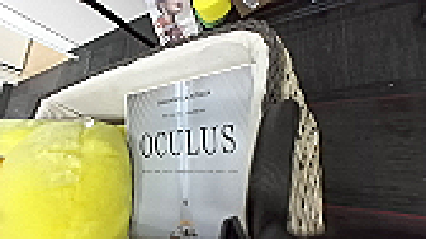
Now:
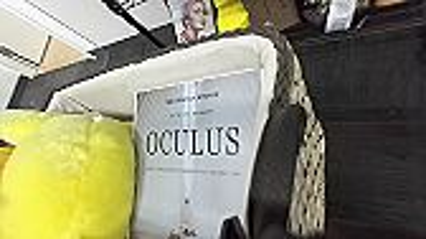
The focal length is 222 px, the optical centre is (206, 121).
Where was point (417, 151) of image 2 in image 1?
[421, 125]
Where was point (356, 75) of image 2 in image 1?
[348, 48]
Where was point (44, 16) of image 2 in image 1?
[14, 15]
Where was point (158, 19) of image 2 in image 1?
[135, 9]
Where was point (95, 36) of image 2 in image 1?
[75, 36]
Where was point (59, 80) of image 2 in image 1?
[42, 84]
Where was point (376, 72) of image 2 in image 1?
[370, 43]
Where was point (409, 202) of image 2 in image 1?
[416, 182]
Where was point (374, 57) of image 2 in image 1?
[367, 27]
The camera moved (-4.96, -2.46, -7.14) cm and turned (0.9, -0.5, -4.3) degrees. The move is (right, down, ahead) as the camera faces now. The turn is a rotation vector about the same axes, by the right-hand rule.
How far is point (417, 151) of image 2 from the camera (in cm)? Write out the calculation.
Same point in image 1: (421, 125)
Lens distortion: small
Without the rotation = (421, 125) rotated by (-0.9, 0.5, 4.3) degrees = (424, 145)
Parallax in x = 424 - 417 = 7 px, too small to triangulate
Estimated depth: about 66.3 cm
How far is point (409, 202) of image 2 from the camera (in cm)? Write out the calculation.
Same point in image 1: (416, 182)
Lens distortion: small
Without the rotation = (416, 182) rotated by (-0.9, 0.5, 4.3) degrees = (415, 202)
Parallax in x = 415 - 409 = 6 px, too small to triangulate
Estimated depth: about 63.8 cm
